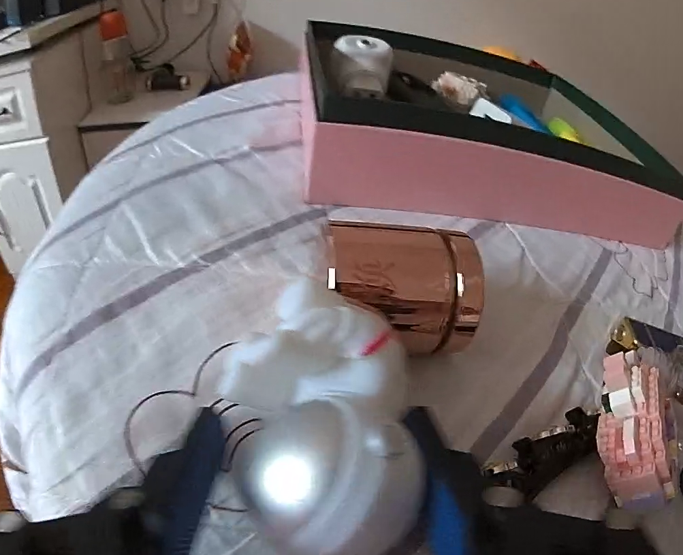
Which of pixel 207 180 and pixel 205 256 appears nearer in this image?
pixel 205 256

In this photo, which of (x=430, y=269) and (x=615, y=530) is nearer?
(x=615, y=530)

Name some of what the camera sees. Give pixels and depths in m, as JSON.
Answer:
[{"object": "white toy", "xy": [320, 440], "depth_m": 0.083}, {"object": "shiny copper can", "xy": [405, 287], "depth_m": 0.122}, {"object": "white figurine", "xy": [320, 351], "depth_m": 0.098}, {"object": "bed", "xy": [252, 188], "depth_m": 0.205}]

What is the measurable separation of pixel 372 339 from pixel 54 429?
0.333 ft

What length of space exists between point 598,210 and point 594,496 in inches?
6.96

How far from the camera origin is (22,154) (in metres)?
0.72

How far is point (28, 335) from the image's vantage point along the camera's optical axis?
0.13m

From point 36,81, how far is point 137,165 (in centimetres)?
73.8

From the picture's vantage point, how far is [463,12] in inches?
42.38

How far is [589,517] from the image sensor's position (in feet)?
0.34

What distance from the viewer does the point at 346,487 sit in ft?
0.25

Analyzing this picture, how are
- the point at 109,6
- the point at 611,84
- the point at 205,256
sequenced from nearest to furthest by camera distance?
the point at 205,256 → the point at 109,6 → the point at 611,84

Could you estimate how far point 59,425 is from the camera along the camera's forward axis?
103 millimetres

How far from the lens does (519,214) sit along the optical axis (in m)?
0.22

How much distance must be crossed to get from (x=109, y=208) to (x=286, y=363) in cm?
14.2

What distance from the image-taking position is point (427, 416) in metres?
0.10

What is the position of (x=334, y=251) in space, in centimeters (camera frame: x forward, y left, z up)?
(12.2, 0.2, 0.8)

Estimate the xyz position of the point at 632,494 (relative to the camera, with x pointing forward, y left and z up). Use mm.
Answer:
(96, -94, -65)
